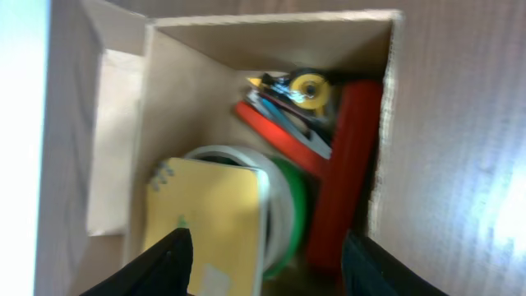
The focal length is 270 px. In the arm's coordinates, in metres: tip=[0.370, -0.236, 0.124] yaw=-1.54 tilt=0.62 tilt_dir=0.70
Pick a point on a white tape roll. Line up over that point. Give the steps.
White tape roll: at (245, 156)
Spot straight below the gripper: (319, 201)
Gap right in the image ≈ -0.034 m
Gap up in the image ≈ 0.030 m
Image right, in the arm's axes = (cos(yaw), sin(yaw)) = (cos(-1.54), sin(-1.54)) = (0.031, -1.000)
Image up, in the arm's axes = (-sin(yaw), cos(yaw)) = (1.000, 0.031)
Move = gap right × image right + gap up × image up = -0.034 × (0.031, -1.000) + 0.030 × (1.000, 0.031) = (0.029, 0.035) m
New position = tip + move = (0.370, -0.236) + (0.029, 0.035) = (0.399, -0.201) m
Length of the move = √(0.029² + 0.035²) = 0.045 m
Lined up to begin with (within 0.02 m)? 0.045 ≥ 0.02, so no
